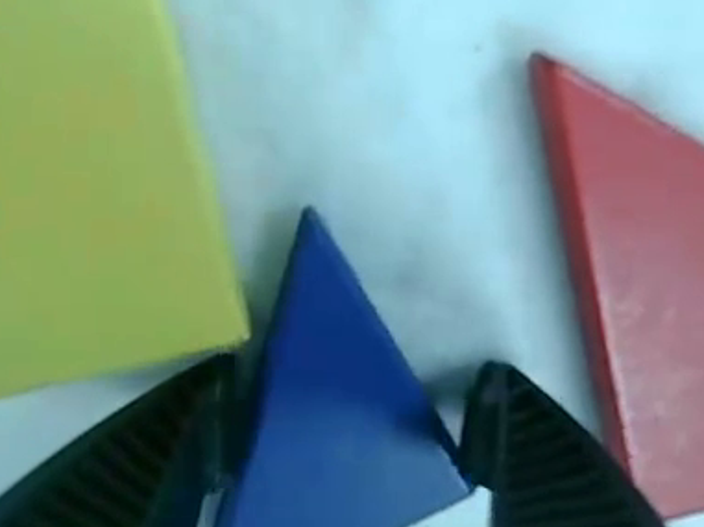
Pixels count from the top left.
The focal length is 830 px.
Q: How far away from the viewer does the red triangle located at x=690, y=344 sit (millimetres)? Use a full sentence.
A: Relative to the camera, the red triangle located at x=690, y=344 sits at a depth of 114 millimetres.
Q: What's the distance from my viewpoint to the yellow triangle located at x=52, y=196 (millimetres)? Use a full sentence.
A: In this image, the depth of the yellow triangle located at x=52, y=196 is roughly 105 millimetres.
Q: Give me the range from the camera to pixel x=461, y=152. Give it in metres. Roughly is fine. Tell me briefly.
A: The depth of pixel x=461, y=152 is 0.11 metres.
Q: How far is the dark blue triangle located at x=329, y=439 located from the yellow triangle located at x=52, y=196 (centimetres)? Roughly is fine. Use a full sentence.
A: The real-world distance between the dark blue triangle located at x=329, y=439 and the yellow triangle located at x=52, y=196 is approximately 5 centimetres.
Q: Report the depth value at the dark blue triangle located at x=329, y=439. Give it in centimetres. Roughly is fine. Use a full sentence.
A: The depth of the dark blue triangle located at x=329, y=439 is 11 centimetres.
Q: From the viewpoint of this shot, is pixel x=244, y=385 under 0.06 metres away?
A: nope
